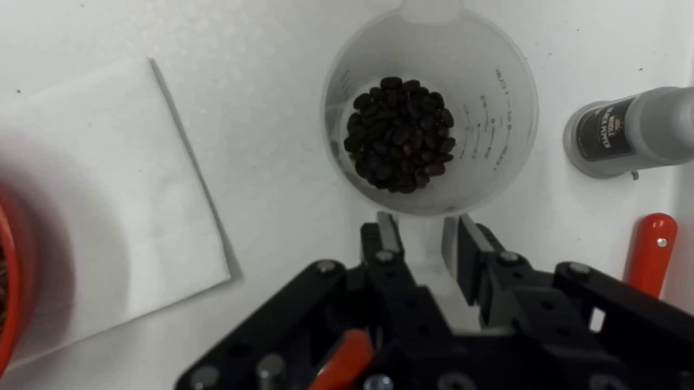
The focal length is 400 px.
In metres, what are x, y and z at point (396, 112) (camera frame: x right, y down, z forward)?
(0.025, -0.045, 0.211)

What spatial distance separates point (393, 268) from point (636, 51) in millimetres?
236

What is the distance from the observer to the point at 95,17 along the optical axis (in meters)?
0.240

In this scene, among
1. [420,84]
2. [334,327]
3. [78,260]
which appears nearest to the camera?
[334,327]

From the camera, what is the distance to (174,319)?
24.3 cm

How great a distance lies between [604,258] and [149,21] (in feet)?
1.037

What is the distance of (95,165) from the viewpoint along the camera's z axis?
9.29 inches

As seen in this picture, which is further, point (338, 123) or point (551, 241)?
point (551, 241)

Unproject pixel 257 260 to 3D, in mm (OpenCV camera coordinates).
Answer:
(-55, 39, 243)

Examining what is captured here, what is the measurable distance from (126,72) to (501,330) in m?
0.244

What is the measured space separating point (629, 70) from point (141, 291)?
1.076 feet

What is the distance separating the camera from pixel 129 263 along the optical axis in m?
0.236

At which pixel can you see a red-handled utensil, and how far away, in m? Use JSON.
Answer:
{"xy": [653, 249], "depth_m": 0.240}

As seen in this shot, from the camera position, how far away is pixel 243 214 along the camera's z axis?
9.51 inches

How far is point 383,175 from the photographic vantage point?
0.698 ft

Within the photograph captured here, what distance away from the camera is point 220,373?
8.1cm

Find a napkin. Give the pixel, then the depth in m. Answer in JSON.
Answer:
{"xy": [130, 216], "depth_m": 0.236}

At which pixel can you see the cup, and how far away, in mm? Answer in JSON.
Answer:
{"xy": [490, 173], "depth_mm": 177}

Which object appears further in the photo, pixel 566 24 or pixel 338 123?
pixel 566 24

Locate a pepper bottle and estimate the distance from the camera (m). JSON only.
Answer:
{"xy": [607, 137], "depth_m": 0.215}

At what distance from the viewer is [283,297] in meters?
0.106
